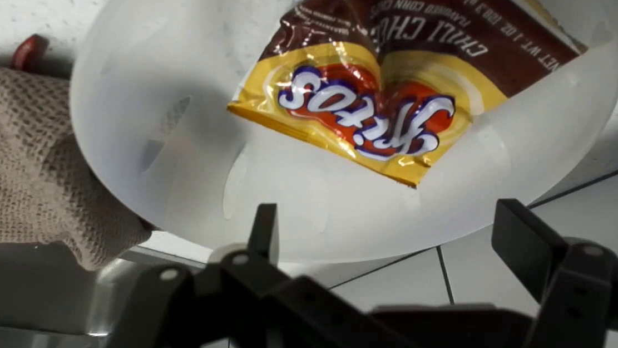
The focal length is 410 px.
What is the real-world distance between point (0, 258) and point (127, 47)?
1.758 ft

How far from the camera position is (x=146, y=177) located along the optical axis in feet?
0.58

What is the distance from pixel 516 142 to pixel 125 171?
172mm

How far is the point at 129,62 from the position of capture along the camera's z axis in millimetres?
148

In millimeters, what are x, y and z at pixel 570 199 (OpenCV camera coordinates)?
(217, 21, 339)

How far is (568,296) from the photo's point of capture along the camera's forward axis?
0.09 m

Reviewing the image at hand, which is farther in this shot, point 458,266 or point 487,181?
point 458,266

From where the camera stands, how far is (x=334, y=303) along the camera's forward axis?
3.60 inches

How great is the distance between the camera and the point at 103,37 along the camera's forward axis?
0.425 feet

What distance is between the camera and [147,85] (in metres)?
0.17

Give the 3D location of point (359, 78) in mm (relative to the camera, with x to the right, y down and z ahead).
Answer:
(19, -35, 150)

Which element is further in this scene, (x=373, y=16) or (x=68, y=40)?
(x=68, y=40)

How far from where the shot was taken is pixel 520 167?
191mm

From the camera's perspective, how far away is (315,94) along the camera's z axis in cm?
15.7

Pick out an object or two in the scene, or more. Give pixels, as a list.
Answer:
- packet [390, 81]

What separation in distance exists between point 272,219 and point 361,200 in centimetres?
9.5

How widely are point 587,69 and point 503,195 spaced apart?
6.8cm
